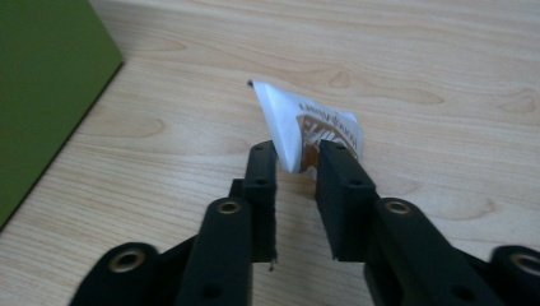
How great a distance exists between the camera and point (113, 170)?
140 mm

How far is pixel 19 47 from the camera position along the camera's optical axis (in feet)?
0.385

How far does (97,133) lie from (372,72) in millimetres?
163

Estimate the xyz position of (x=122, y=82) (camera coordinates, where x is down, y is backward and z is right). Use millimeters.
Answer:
(-44, -171, -91)

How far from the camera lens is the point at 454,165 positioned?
0.442 ft

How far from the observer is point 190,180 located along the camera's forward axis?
0.136 metres

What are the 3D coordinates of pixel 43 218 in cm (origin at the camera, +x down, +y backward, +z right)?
(3.1, -12.9, -10.6)

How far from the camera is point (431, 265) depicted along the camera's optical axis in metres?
0.052

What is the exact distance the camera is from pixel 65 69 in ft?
0.456

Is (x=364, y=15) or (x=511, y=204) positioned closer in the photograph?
(x=511, y=204)

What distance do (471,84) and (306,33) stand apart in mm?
105

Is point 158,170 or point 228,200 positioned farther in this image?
point 158,170

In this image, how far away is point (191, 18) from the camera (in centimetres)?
20.1

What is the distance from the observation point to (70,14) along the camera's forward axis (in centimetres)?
13.6

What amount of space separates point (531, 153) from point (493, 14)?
0.366ft

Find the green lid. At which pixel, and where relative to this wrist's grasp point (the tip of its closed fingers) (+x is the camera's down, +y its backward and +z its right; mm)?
[43, 82], offset (-40, -18, -116)

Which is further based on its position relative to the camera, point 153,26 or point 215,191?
point 153,26

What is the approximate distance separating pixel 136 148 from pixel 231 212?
0.100 metres
